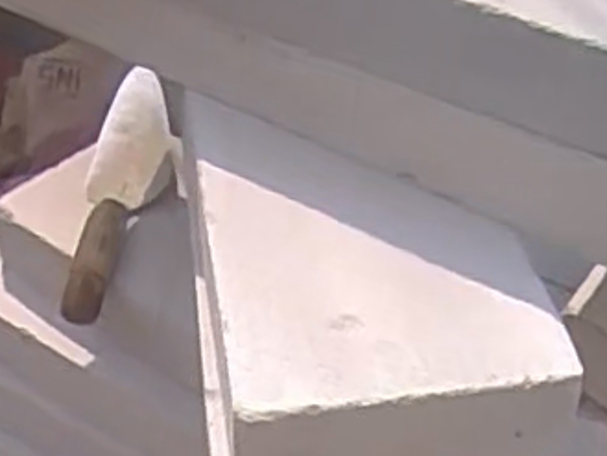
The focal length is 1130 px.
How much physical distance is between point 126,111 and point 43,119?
2.044ft

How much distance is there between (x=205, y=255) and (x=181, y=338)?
0.22 metres

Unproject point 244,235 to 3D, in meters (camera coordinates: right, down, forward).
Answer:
(-0.036, 0.004, 0.712)

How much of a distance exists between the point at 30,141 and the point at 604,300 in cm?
101.7

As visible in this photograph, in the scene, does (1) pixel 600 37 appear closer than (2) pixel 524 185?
Yes

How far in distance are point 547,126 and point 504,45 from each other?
5.4 cm

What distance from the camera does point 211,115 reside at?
811 mm

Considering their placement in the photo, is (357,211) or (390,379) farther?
(357,211)

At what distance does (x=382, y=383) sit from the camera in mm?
619

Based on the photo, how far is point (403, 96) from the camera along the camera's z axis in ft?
2.32

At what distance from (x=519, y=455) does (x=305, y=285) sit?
15.9 cm

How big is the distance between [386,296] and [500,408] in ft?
0.31

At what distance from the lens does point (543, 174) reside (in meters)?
0.67

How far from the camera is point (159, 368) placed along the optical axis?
95.5cm

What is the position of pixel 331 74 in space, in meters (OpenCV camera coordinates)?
(0.018, -0.100, 0.733)

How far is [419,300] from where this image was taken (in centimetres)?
66.3

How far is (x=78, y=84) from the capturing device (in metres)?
1.63

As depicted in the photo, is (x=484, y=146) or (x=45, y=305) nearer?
(x=484, y=146)

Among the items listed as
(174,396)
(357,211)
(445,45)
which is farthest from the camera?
(174,396)

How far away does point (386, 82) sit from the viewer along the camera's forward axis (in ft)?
2.32

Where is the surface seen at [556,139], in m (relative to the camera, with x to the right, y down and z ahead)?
(0.149, -0.052, 0.656)

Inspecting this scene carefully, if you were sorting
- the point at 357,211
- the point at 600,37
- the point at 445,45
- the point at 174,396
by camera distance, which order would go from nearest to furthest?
the point at 600,37 < the point at 445,45 < the point at 357,211 < the point at 174,396

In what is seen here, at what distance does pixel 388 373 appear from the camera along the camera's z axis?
62.4 centimetres
